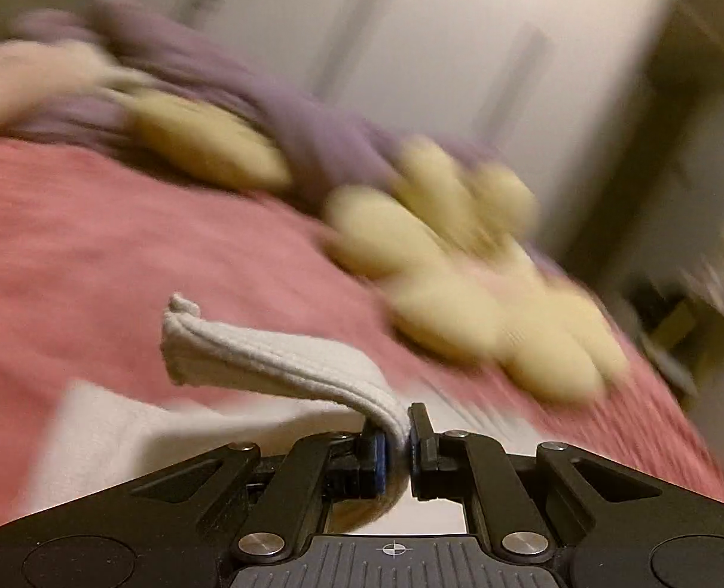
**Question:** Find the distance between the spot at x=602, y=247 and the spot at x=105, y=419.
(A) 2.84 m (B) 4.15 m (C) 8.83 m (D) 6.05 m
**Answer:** (B) 4.15 m

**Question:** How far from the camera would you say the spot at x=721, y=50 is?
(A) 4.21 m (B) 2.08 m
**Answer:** (B) 2.08 m

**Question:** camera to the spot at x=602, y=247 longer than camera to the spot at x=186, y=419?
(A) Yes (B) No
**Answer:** (A) Yes

